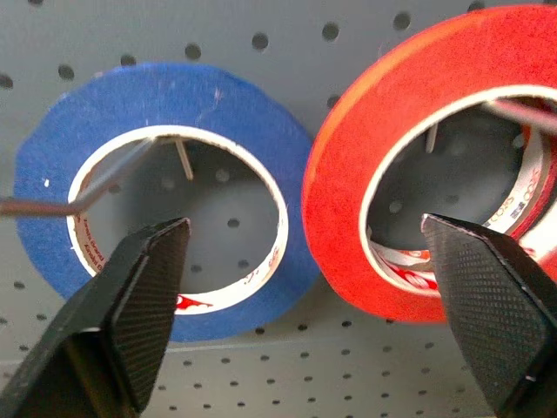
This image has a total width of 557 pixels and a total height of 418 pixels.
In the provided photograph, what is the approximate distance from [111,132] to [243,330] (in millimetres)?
99

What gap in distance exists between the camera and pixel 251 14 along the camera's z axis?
0.367ft

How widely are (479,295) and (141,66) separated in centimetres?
10.7

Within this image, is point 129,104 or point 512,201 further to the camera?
point 512,201

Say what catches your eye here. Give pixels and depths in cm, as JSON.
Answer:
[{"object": "blue roll", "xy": [231, 324], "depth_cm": 15.2}]

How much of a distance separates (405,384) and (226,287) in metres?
0.14

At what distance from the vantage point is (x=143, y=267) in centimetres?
6.8

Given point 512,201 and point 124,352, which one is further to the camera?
point 512,201

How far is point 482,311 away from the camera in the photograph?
0.243ft

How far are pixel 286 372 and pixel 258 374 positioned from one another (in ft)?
0.05

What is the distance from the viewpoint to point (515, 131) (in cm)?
13.0

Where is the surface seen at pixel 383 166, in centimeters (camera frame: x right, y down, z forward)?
(3.2, -1.2, 10.3)

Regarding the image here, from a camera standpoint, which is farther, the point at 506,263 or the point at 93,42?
the point at 93,42

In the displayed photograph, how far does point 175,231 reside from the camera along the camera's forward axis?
88 millimetres

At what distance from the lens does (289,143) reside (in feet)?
0.37

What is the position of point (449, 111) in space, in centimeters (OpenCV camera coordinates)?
(4.9, -2.7, 9.6)

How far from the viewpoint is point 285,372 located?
20.1 cm

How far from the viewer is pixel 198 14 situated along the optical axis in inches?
4.39
